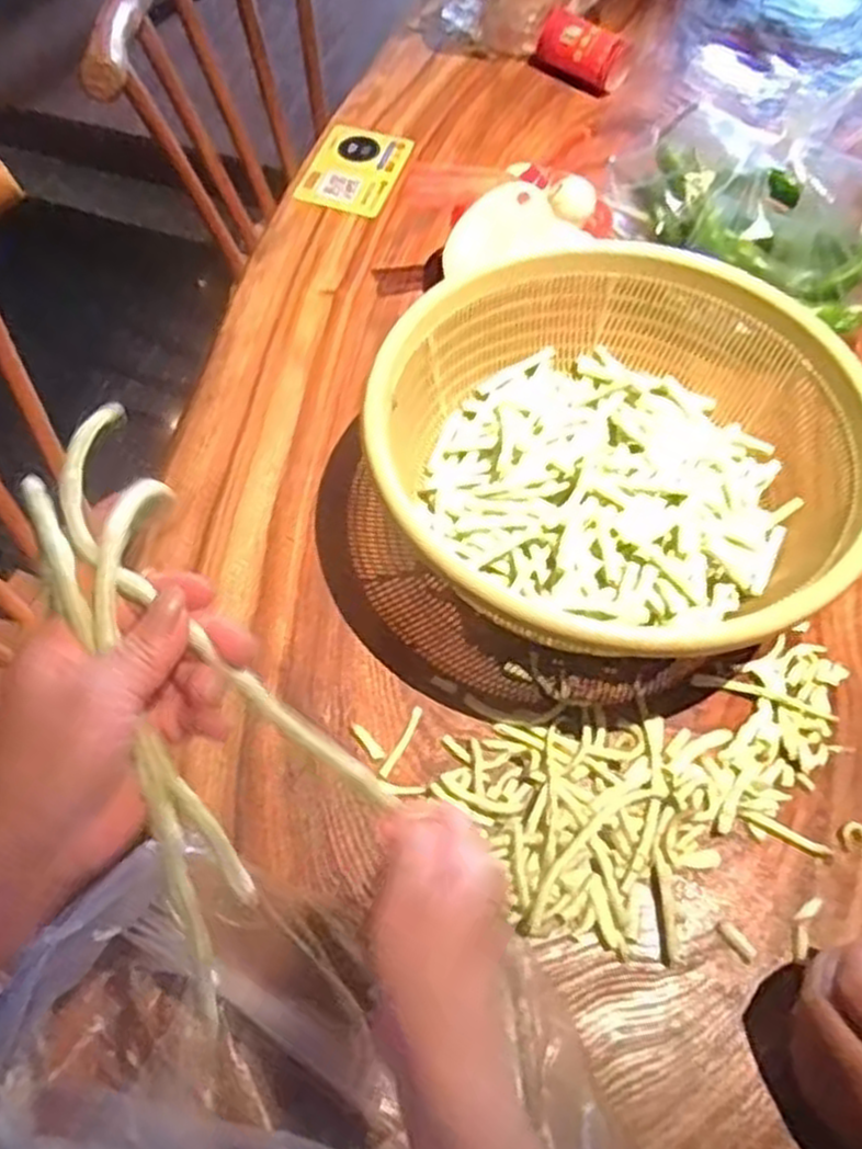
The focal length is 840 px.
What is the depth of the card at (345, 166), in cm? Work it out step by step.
Edge pixels: (308, 158), (397, 181)
True size ≈ 9.2 cm
Size in the image = √((397 − 308)² + (181 − 158)²) = 92 px
Distance from the camera = focal length × true size / size in the image = 840 × 9.2 / 92 = 84.0 cm
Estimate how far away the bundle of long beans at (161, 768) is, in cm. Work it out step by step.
Edge pixels: (19, 485), (216, 1013)
True size ≈ 22.6 cm
Size in the image = √((216 − 19)² + (1013 − 485)²) = 564 px
Distance from the camera = focal length × true size / size in the image = 840 × 22.6 / 564 = 33.7 cm
